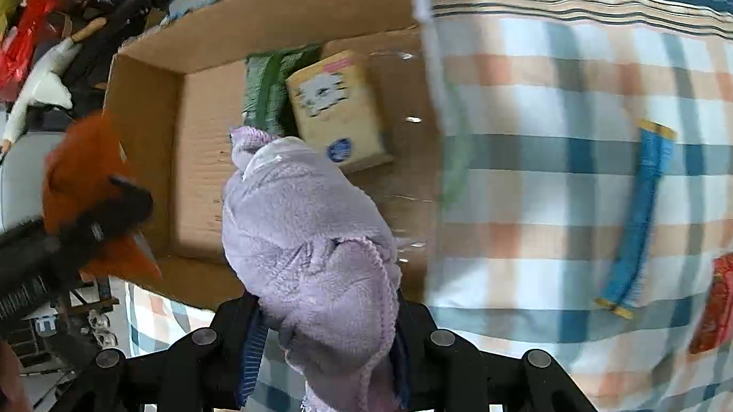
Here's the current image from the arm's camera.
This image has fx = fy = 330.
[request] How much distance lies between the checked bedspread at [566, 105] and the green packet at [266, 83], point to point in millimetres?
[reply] 268 millimetres
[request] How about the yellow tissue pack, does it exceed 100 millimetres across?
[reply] Nope
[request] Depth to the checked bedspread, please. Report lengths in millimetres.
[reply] 220 millimetres
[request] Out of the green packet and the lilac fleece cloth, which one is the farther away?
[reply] The green packet
